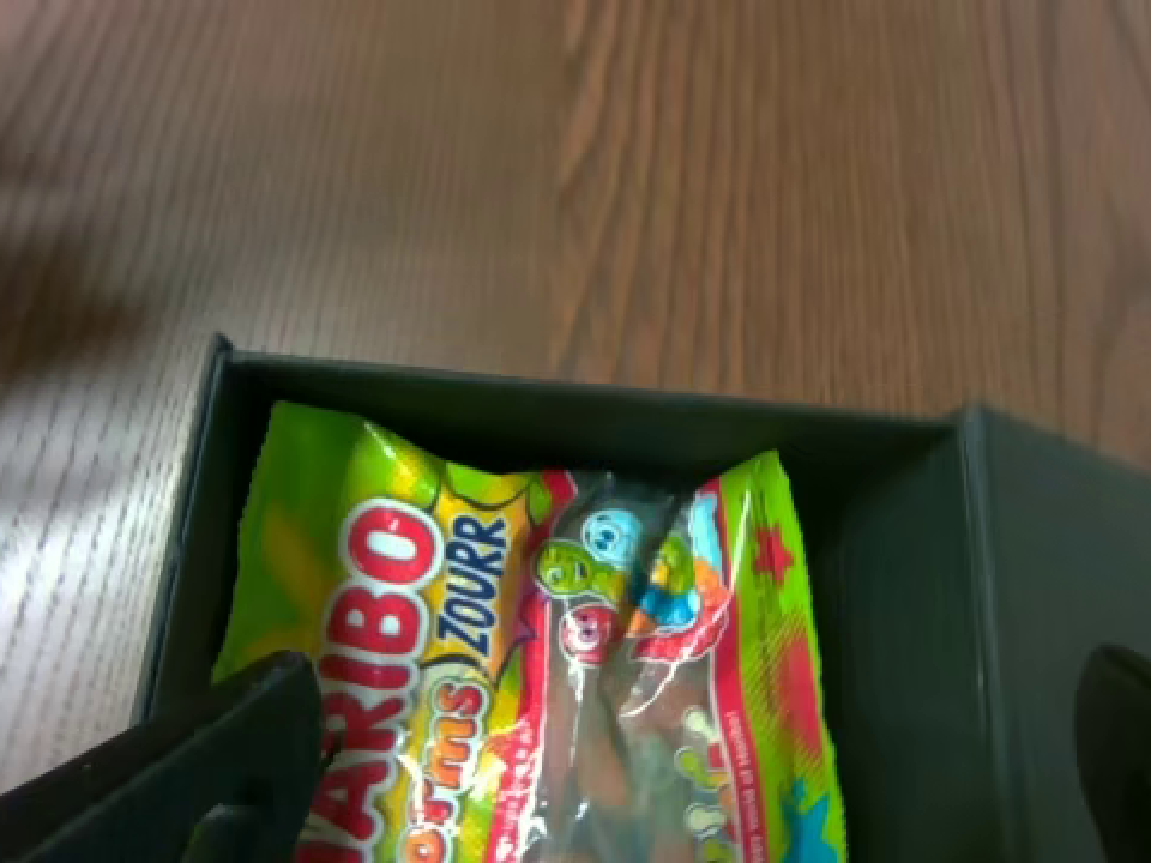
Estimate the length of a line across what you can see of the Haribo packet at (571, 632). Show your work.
Actual span ≈ 15.1 cm
Endpoints: (226, 631), (814, 634)
Span in pixels = sqrt((814 - 226)^2 + (634 - 631)^2) = 588 px
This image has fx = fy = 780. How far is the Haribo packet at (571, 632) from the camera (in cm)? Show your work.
Distance from the camera = focal length * actual span / span in pixels = 780 * 15.1 / 588 = 20.0 cm
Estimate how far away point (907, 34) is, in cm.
35.0
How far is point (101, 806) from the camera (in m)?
0.061
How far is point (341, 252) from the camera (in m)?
0.262
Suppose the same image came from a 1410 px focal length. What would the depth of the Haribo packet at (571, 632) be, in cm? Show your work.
Distance from the camera = focal length * actual span / span in pixels = 1410 * 15.1 / 588 = 36.2 cm
